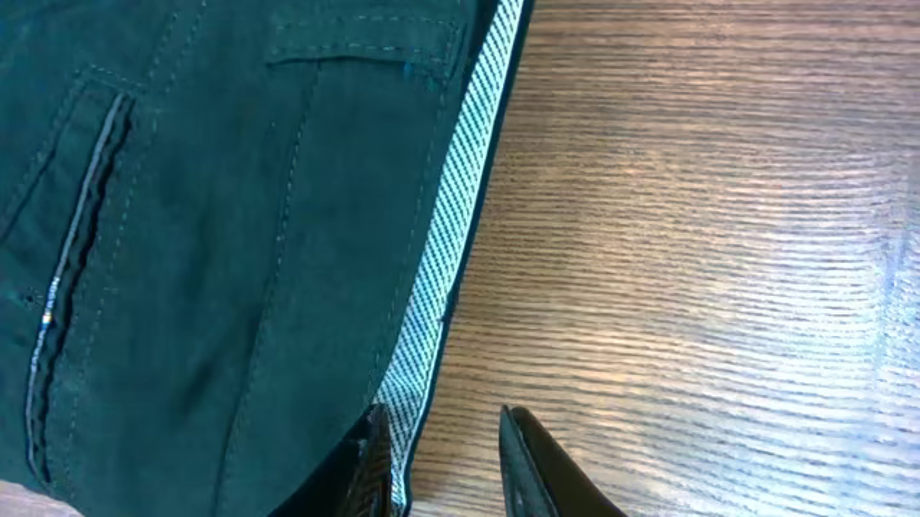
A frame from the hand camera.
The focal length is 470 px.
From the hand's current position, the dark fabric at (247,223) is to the left.
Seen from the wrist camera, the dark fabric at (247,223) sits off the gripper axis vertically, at 3.4 cm up.
